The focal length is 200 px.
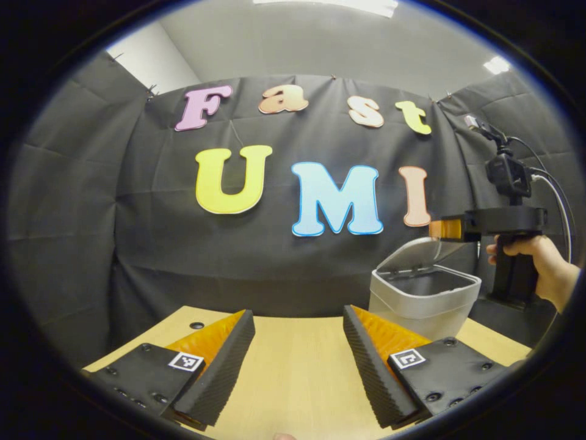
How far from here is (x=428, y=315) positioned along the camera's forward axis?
0.798ft

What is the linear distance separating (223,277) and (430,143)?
128.2 centimetres

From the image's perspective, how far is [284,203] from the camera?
2.469 ft

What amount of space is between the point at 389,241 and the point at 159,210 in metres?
1.012

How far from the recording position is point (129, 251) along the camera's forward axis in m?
0.696

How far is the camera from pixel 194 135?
0.755 meters

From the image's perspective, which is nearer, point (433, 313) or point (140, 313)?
point (433, 313)

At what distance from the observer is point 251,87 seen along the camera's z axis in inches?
30.54

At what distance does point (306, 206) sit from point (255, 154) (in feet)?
1.059

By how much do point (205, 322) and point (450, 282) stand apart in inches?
33.55

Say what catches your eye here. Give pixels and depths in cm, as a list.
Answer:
- white desktop bin [424, 298]: 24.6 cm
- light wooden table [298, 373]: 36.6 cm

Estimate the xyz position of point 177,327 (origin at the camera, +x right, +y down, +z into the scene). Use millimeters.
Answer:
(-442, 464, 541)

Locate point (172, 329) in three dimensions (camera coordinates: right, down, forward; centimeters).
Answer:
(-45.7, 46.5, 52.4)

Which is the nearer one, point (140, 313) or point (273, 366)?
point (273, 366)

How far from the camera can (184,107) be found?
750 mm

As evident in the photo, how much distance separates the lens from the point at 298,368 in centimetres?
38.9

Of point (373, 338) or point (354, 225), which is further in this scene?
point (354, 225)

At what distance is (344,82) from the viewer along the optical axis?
0.791 m
